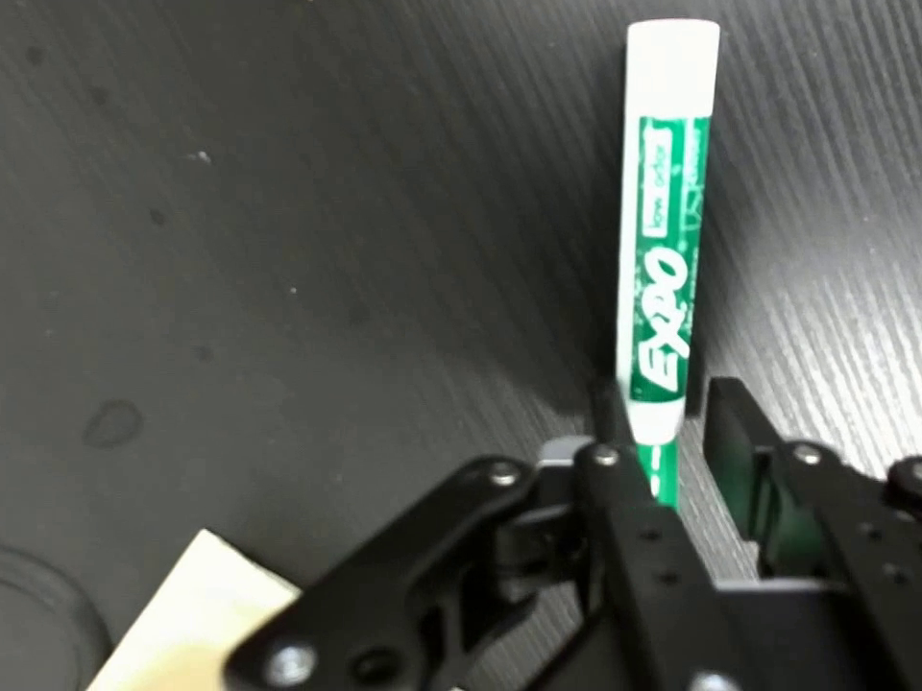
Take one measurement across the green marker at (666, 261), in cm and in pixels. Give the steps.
Real size ≈ 1.7 cm
Edges: (618, 258), (698, 264)
Apparent size = sqrt((698 - 618)^2 + (264 - 258)^2) = 80 px
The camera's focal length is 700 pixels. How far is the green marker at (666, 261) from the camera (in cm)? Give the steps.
Depth = focal length * real size / apparent size = 700 * 1.7 / 80 = 14.9 cm
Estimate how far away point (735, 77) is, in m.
0.15
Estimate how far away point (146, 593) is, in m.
0.20
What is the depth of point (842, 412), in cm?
17.7
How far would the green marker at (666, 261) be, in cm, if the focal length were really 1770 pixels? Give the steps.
Depth = focal length * real size / apparent size = 1770 * 1.7 / 80 = 37.6 cm
